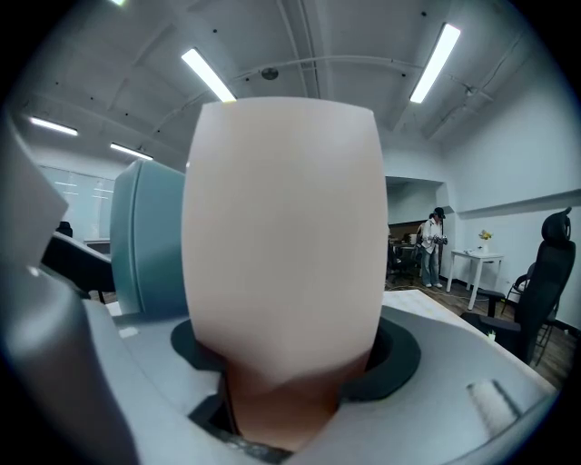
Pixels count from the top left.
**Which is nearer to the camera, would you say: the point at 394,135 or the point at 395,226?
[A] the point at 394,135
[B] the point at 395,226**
A

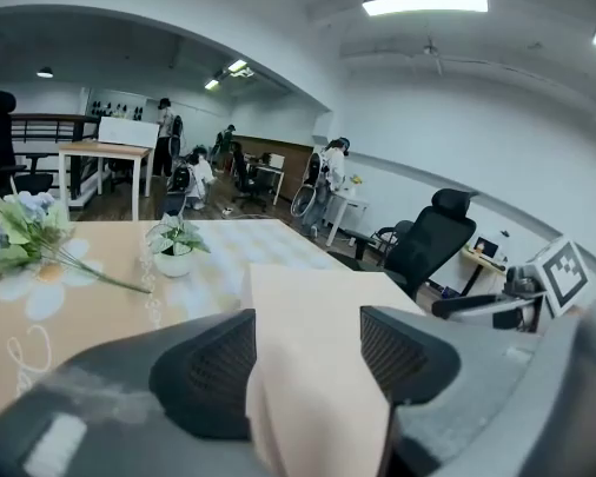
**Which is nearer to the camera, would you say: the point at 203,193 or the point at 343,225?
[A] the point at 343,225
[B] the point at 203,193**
B

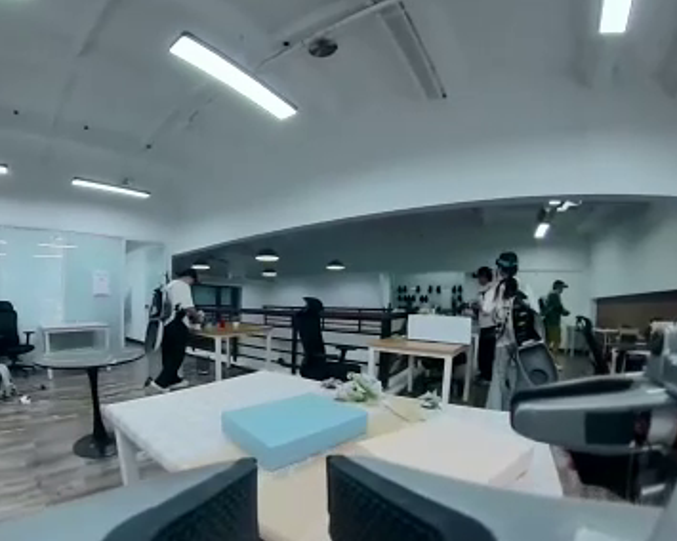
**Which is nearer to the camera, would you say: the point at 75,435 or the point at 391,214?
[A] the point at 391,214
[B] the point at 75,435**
B

